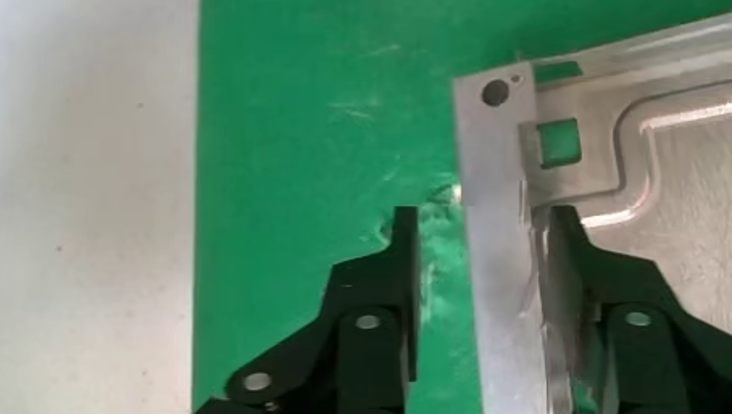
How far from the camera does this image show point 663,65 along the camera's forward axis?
0.642 ft

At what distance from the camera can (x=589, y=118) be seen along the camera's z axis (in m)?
0.202

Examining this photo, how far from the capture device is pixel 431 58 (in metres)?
0.241

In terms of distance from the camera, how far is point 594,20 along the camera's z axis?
0.217 meters

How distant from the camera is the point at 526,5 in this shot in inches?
9.00

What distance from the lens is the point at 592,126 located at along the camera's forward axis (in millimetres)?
200

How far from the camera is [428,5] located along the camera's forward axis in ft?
0.808

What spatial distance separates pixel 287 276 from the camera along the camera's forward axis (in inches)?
9.82
